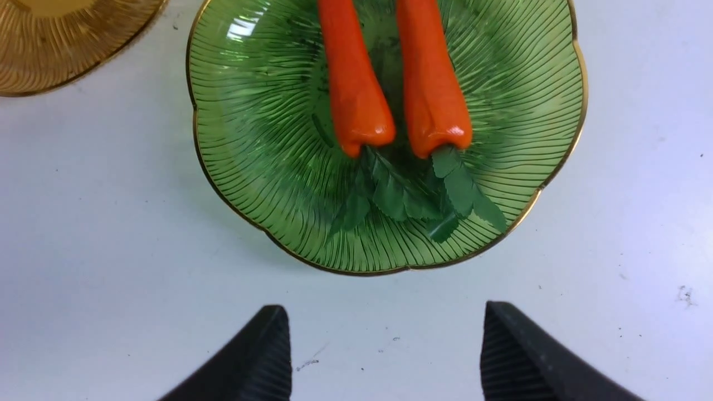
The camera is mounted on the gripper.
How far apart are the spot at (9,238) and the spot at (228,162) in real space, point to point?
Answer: They're about 7.5 in apart.
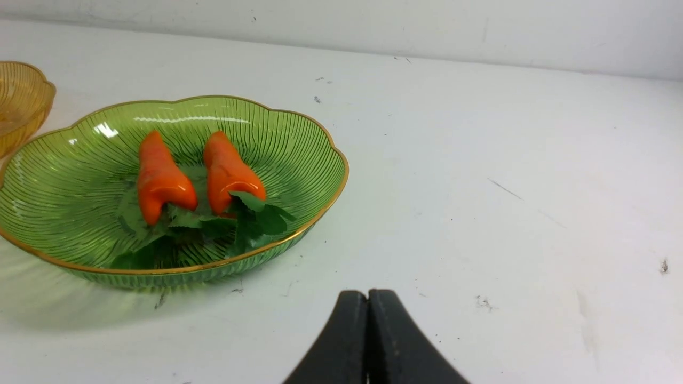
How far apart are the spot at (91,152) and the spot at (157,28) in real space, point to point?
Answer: They're about 16.8 in apart.
